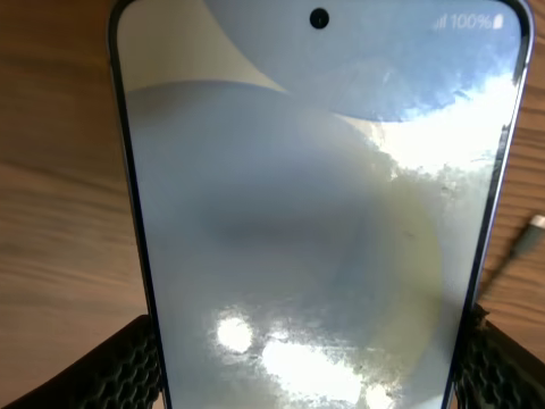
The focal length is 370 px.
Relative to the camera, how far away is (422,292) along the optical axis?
0.264ft

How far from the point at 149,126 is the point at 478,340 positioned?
8.4cm

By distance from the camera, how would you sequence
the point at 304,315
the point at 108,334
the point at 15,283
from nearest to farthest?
the point at 304,315
the point at 15,283
the point at 108,334

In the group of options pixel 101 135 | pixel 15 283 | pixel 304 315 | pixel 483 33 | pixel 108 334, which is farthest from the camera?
pixel 108 334

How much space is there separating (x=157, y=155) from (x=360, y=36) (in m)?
0.044

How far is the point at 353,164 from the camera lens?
0.071m

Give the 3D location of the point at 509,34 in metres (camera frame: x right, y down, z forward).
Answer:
(0.042, -0.030, 0.063)

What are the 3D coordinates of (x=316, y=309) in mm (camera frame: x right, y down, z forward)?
(10, 24, 84)

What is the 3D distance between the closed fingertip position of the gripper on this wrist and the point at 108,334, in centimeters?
15.6

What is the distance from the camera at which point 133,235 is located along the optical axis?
18.4 cm

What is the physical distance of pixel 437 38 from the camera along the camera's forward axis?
0.207 feet

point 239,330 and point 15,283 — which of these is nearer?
point 239,330

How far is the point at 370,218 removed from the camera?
75mm

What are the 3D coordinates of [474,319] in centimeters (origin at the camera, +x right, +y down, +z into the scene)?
(4.8, 2.7, 8.5)

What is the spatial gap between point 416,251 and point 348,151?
0.086 feet

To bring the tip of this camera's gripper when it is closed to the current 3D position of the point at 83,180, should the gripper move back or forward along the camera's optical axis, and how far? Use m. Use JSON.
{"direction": "forward", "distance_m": 0.071}

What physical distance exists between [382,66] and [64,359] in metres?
0.233

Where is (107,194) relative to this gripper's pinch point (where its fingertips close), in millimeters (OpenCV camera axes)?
(-79, -38, 76)

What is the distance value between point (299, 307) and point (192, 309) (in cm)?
2.4

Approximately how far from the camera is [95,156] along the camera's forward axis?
0.531 feet

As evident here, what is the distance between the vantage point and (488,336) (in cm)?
7.9

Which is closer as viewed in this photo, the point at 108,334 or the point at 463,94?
the point at 463,94

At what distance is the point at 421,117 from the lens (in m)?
0.068

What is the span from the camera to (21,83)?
144 mm

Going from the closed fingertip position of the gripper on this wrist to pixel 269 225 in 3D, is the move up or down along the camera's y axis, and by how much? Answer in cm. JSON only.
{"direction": "up", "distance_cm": 3.0}

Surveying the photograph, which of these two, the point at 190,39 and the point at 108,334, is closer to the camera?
the point at 190,39

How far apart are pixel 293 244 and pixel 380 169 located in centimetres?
2.4
